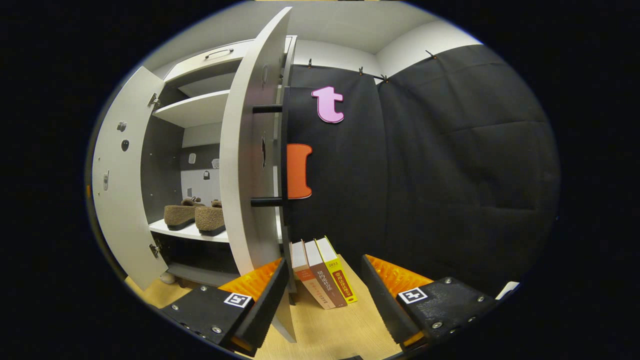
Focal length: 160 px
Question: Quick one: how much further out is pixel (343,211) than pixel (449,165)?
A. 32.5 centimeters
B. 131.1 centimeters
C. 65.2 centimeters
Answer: A.

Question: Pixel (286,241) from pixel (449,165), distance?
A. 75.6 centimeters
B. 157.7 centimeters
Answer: A.

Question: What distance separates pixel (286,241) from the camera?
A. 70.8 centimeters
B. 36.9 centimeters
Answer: B.

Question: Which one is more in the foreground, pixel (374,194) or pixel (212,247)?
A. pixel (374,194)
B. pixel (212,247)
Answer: B.

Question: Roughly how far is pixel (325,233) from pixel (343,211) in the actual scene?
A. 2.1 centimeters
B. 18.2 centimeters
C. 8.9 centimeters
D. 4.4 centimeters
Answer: B.

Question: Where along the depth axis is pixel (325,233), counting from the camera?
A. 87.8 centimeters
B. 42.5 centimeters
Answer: A.

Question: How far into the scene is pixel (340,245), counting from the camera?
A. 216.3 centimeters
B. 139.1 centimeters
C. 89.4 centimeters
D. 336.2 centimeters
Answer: C.

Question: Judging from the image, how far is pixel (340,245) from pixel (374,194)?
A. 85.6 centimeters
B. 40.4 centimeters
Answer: B.

